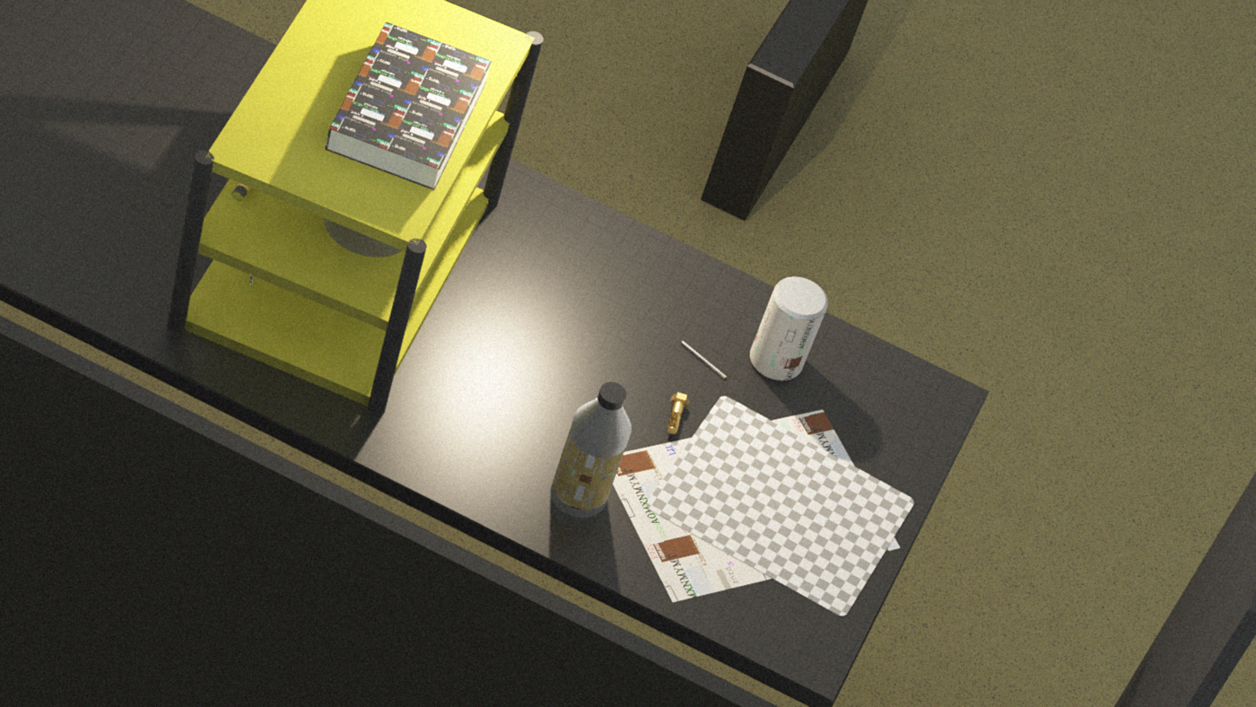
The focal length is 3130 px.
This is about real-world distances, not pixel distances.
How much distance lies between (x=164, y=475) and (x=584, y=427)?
489 millimetres

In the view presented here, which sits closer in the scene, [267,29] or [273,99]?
[273,99]

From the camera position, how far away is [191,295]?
3.610 meters

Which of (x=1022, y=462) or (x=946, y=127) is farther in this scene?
(x=946, y=127)

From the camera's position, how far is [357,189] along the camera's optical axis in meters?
3.404

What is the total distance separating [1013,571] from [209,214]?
5.131ft

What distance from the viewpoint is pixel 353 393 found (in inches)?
140.81

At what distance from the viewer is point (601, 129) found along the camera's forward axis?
4987mm

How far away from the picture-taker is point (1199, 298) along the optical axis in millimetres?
5038

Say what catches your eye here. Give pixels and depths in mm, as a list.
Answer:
- can [789, 328]: 3672 mm

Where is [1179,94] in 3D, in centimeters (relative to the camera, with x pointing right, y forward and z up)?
(94.3, 534.6, 44.3)

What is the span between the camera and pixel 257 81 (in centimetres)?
347.6

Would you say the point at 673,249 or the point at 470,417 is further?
the point at 673,249

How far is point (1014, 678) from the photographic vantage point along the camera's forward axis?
14.628 feet

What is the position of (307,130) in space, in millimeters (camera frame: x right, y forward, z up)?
(-353, 3444, 246)

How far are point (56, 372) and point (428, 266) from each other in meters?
0.517

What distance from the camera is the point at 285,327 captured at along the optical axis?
361.0 centimetres

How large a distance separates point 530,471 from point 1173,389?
1637 millimetres
